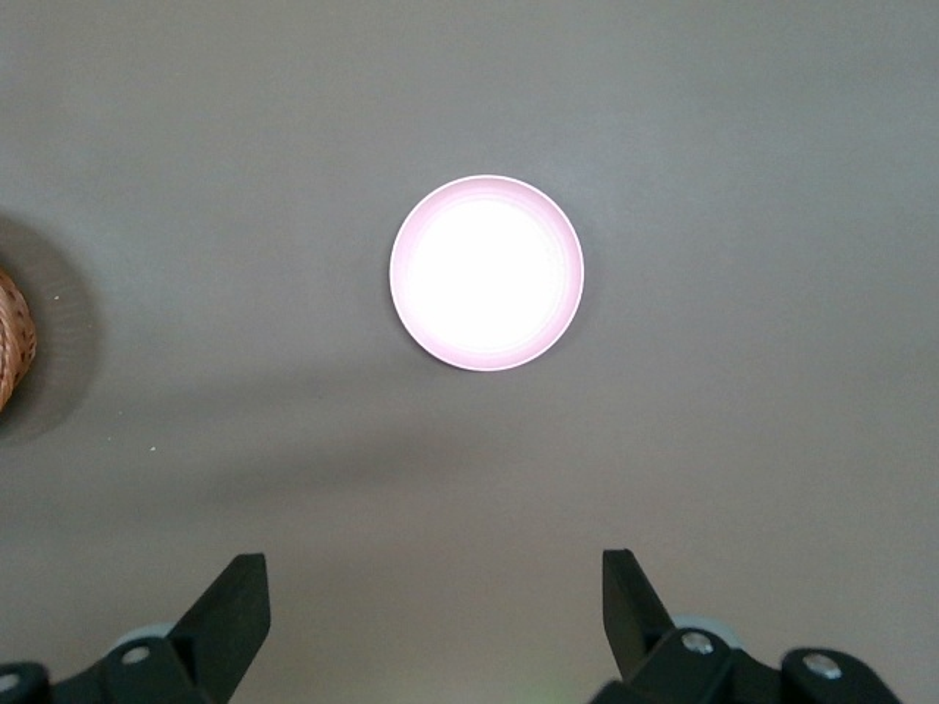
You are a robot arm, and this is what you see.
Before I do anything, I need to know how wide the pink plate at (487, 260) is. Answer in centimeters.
Looks like 19.5 cm.
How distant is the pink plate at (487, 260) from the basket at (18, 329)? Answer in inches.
They're about 18.4 in apart.
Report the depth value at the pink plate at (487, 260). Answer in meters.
Roughly 0.583 m from the viewpoint.
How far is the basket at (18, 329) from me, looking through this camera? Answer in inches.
Depth: 21.7 in.
